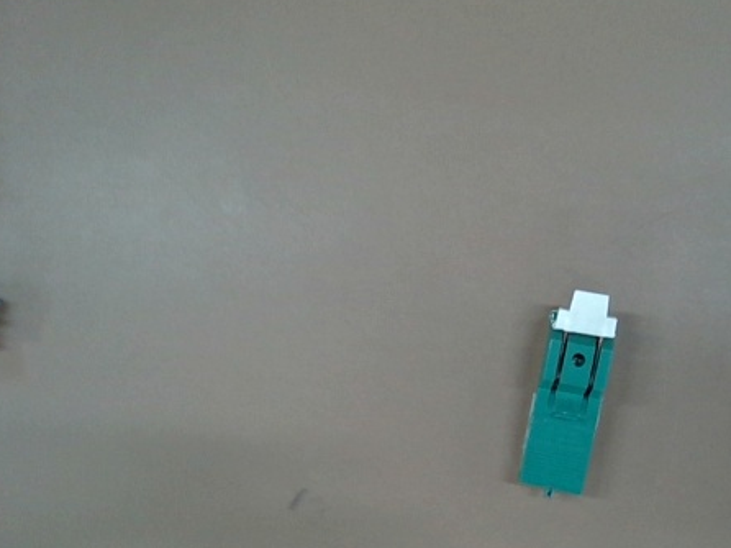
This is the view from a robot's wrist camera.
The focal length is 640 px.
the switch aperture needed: 0.044 m
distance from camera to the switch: 0.418 m
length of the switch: 0.136 m
